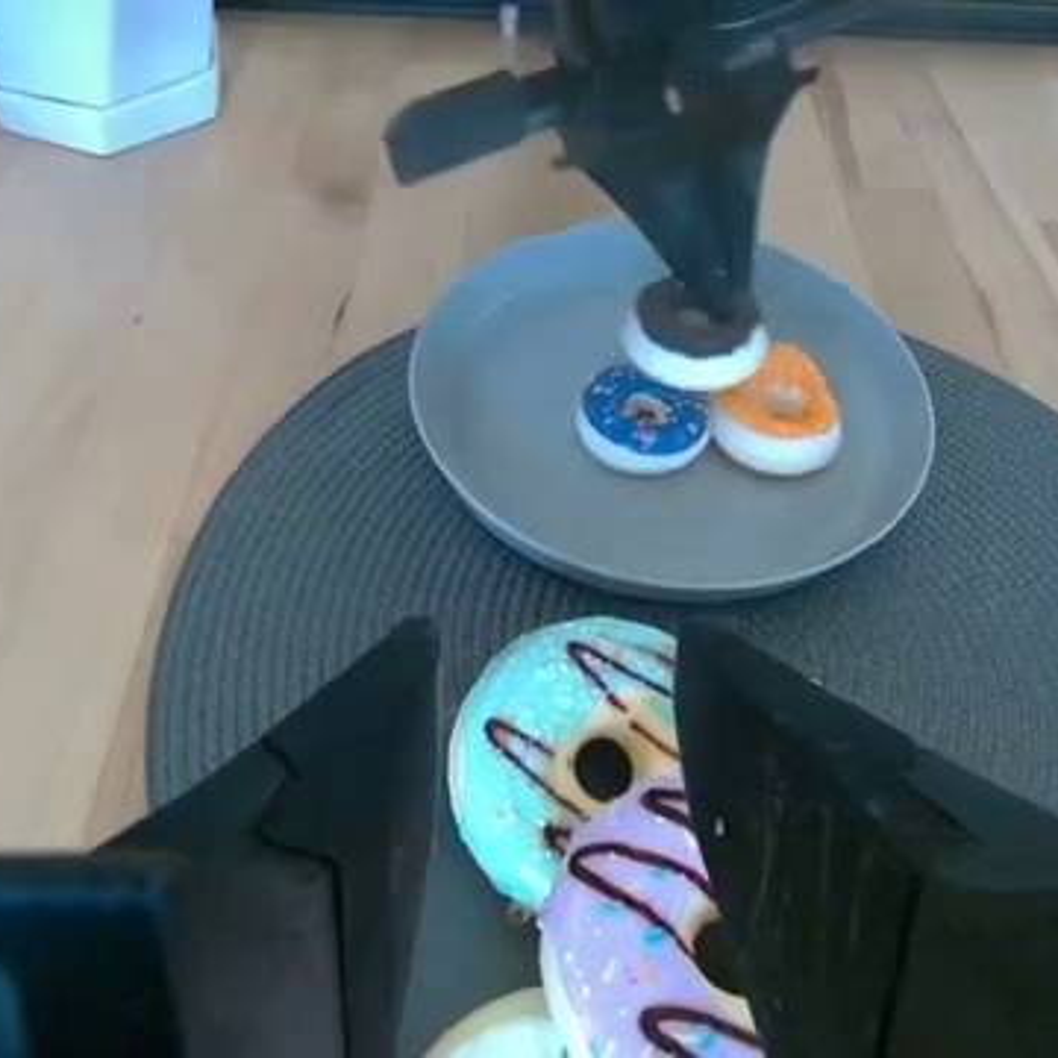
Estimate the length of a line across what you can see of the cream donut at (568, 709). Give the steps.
Real span ≈ 7.7 cm
Opposite edges: (463, 837), (666, 633)
Apparent span = √((666 - 463)² + (837 - 633)²) = 288 px
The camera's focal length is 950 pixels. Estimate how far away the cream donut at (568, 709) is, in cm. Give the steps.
Distance = focal length × real span / apparent span = 950 × 7.7 / 288 = 25.4 cm
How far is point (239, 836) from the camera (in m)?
0.060
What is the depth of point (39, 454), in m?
0.358
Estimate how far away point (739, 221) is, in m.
0.317
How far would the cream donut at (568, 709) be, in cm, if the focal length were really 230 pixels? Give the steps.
Distance = focal length × real span / apparent span = 230 × 7.7 / 288 = 6.1 cm
